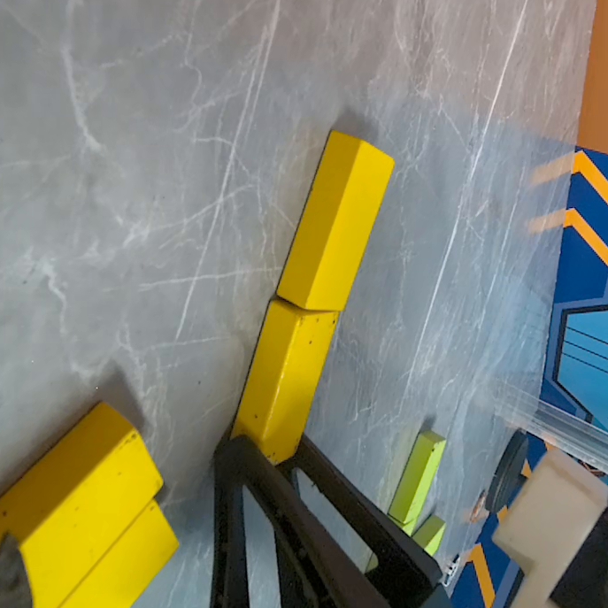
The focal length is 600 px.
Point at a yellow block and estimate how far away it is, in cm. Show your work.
Position in the image: (352, 179)
Endpoints: (308, 309), (364, 142)
Span in the image = √((364 − 308)² + (309 − 142)²) = 176 px
Real span ≈ 5.9 cm
Depth = focal length × real span ÷ span in the image = 600 × 5.9 ÷ 176 = 20.1 cm
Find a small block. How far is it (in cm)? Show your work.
Position in the image: (287, 367)
Endpoints: (261, 450), (304, 311)
Span in the image = √((304 − 261)² + (450 − 311)²) = 145 px
Real span ≈ 5.2 cm
Depth = focal length × real span ÷ span in the image = 600 × 5.2 ÷ 145 = 21.5 cm
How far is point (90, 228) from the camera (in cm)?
14.3
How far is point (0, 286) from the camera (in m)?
0.129
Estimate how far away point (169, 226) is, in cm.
16.3
